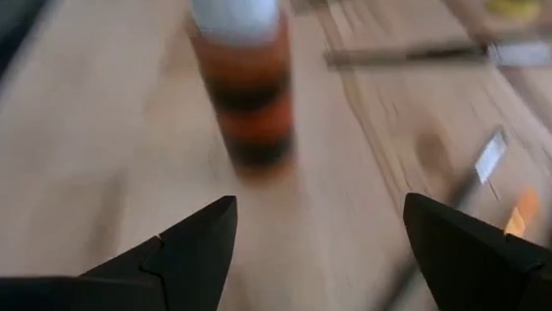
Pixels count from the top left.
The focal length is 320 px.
From where the picture was taken, the brown bottle at 243,73 is about 103 millimetres away.
In this image, the depth of the spot at 397,288 is roughly 124 millimetres.
Seen from the camera, the spot at 92,136 lies at a depth of 193 millimetres.
Of the spot at 178,269 and the spot at 20,144, the one with the larger depth is the spot at 20,144.
